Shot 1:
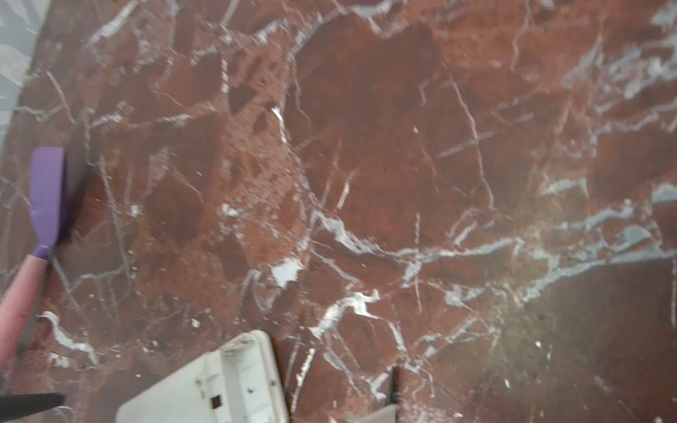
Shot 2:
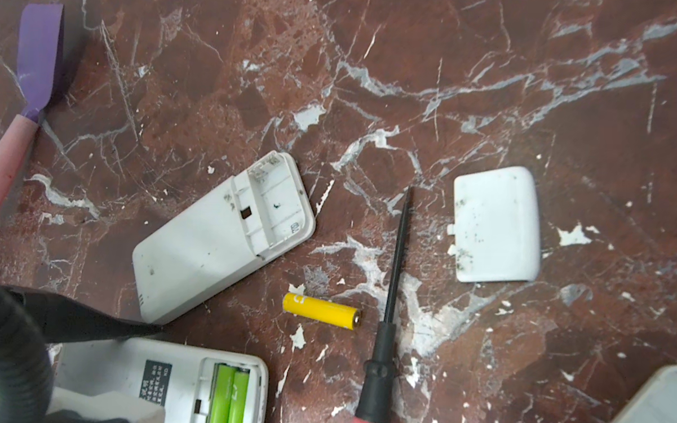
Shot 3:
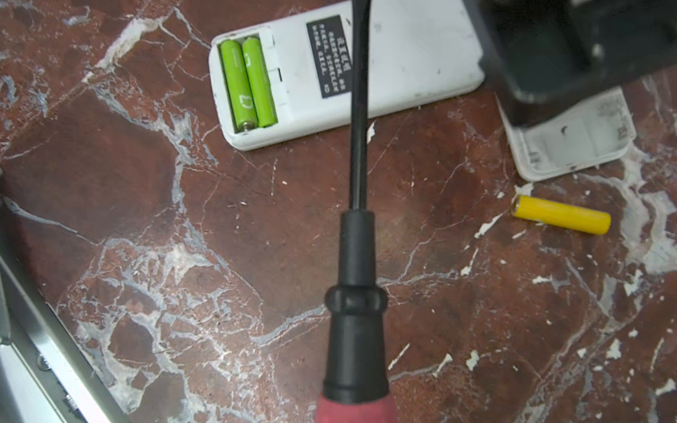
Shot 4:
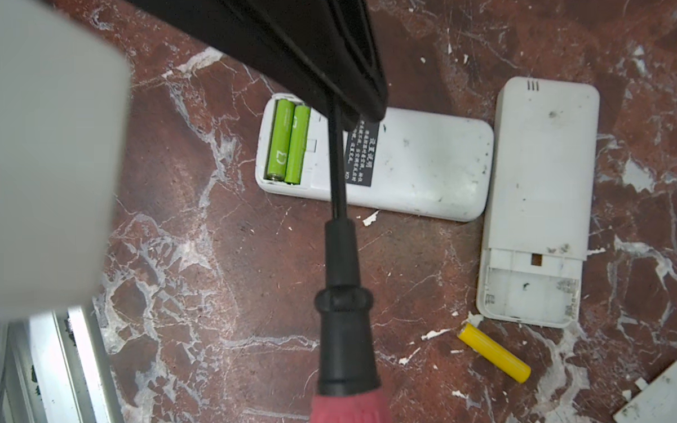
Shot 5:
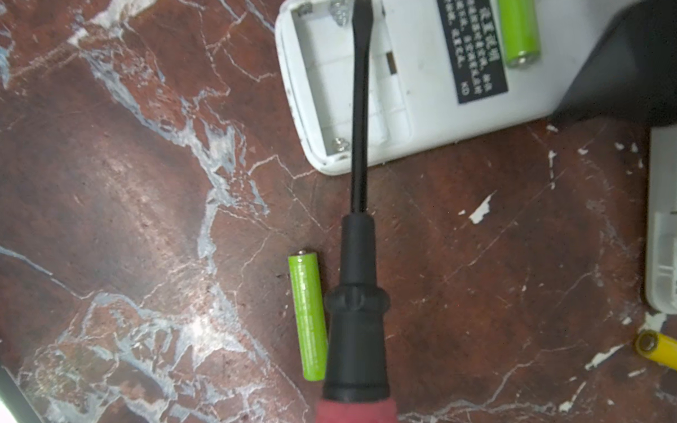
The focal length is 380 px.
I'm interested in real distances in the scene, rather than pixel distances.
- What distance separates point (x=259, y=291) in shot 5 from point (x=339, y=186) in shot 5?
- around 4.7 cm
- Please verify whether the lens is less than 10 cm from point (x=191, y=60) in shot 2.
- no
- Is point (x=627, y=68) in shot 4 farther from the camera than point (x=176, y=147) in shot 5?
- yes
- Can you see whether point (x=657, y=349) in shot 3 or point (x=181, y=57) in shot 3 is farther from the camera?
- point (x=181, y=57) in shot 3
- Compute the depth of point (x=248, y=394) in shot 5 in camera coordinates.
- around 14.1 cm
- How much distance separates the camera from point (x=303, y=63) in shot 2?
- around 25.4 cm
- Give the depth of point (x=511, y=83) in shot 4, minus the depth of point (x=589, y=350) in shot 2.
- 7.5 cm
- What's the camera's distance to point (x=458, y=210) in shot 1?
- around 17.2 cm
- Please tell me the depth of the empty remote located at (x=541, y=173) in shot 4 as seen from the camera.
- around 20.9 cm
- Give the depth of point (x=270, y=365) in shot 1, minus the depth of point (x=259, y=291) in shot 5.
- 5.2 cm
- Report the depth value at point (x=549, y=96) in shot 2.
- around 18.2 cm
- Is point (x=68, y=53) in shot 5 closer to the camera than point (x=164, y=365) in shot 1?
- yes
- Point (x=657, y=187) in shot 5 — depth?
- around 13.9 cm
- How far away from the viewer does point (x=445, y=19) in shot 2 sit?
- around 21.7 cm
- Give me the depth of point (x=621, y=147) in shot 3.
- around 18.1 cm
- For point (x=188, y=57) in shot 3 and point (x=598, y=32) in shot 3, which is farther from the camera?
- point (x=188, y=57) in shot 3
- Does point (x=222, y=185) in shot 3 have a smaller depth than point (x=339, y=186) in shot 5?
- no
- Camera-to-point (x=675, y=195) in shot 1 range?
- around 13.1 cm
